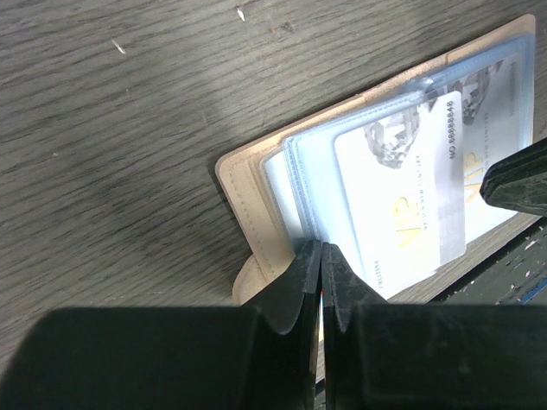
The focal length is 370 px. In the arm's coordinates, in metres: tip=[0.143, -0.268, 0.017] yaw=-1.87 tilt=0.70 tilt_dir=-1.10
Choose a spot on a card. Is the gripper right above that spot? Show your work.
Card: at (397, 154)
Going straight down, the gripper lands at: (310, 243)
Gap right in the picture: about 0.037 m
Gap up in the picture: about 0.034 m
Picture right, in the arm's axes = (cos(yaw), sin(yaw)) = (cos(-1.87), sin(-1.87)) = (-0.295, -0.956)
Picture up, in the arm's axes = (-sin(yaw), cos(yaw)) = (0.956, -0.295)
Move = gap right * picture right + gap up * picture up = 0.037 * (-0.295, -0.956) + 0.034 * (0.956, -0.295) = (0.022, -0.045) m
Goal = tip + move = (0.143, -0.268) + (0.022, -0.045) = (0.165, -0.313) m
Distance to move = sqrt(0.022^2 + (-0.045)^2) = 0.050 m
Lined up (within 0.02 m)? 0.050 >= 0.02, so no
